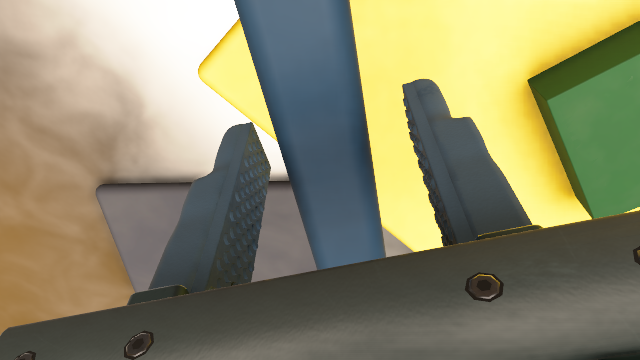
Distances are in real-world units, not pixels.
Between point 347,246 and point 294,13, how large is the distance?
0.084m

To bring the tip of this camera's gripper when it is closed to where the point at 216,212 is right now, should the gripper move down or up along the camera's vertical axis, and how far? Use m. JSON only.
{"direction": "down", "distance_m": 0.026}

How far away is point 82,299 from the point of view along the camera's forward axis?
15.11 inches

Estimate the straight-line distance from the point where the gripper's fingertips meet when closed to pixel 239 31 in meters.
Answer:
0.114

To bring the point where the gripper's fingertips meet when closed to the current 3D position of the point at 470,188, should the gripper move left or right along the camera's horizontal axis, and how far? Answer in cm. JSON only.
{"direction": "right", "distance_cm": 2.7}

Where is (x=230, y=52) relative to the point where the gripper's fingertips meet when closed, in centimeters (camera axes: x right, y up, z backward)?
(-5.3, 5.2, -9.0)

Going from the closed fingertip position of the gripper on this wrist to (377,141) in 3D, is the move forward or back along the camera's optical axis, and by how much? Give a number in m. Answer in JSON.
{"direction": "forward", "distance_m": 0.122}

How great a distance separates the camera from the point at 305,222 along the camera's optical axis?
0.153 meters

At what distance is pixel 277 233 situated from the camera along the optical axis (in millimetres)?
321

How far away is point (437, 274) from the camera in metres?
0.061

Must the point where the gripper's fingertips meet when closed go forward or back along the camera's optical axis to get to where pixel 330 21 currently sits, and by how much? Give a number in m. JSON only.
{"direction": "back", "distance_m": 0.046}

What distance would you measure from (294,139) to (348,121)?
0.054ft

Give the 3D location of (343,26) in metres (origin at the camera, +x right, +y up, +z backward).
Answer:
(0.006, 0.038, -0.108)

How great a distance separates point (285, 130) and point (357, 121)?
21 millimetres

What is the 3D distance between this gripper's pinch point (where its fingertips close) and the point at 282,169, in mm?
155

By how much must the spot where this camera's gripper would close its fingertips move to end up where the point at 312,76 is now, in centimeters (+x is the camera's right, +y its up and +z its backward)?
(-0.6, 0.9, 3.7)

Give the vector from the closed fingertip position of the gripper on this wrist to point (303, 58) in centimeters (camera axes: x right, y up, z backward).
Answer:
(-0.8, 1.3, 4.0)

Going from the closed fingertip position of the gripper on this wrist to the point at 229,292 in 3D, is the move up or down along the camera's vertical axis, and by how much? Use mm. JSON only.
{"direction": "down", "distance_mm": 36}

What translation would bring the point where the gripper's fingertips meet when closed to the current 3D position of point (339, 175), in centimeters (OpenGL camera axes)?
(0.2, -1.6, 1.5)

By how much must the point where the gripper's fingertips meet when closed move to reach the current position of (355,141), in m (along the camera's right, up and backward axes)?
(0.006, -0.007, 0.023)
